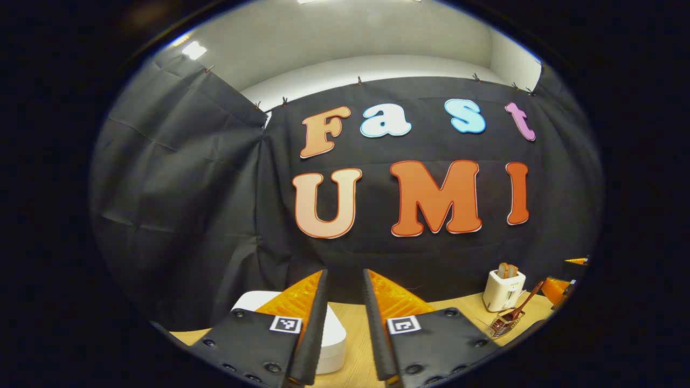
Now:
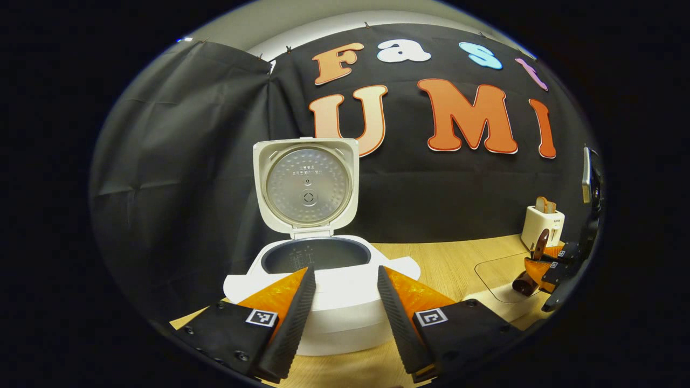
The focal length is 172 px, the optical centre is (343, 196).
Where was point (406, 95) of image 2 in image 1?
[378, 180]
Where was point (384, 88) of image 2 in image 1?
[359, 172]
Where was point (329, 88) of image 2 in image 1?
[312, 163]
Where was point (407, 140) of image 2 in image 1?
[372, 226]
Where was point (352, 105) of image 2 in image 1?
[329, 186]
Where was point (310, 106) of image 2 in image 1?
[293, 181]
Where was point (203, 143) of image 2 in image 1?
[197, 200]
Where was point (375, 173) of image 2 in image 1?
[343, 252]
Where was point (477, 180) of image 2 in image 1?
[437, 258]
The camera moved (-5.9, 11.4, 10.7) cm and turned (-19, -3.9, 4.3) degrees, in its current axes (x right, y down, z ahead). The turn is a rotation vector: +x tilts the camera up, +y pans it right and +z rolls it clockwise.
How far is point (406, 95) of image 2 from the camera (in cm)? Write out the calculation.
Match in image 1: (378, 180)
Lens distortion: too large to triangulate
Depth ≈ 47.0 cm
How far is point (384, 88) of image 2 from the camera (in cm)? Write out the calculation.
Match in image 1: (359, 172)
Lens distortion: too large to triangulate
Depth ≈ 49.4 cm
